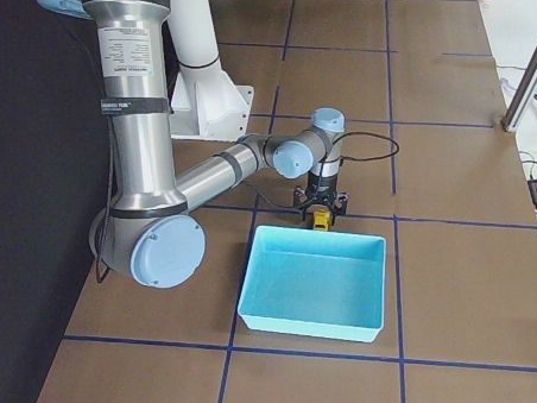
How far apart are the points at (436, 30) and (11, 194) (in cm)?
160.0
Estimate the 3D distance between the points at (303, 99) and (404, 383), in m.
0.998
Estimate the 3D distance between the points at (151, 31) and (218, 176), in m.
0.346
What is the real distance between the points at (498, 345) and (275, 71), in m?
1.188
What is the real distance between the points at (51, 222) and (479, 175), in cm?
120.1
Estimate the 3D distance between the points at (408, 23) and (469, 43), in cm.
26.8
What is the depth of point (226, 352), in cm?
102.0
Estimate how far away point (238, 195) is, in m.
1.286
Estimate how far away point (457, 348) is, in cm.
102.7
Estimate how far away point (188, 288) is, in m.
1.110
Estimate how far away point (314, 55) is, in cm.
169.2
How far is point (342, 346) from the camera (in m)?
1.026
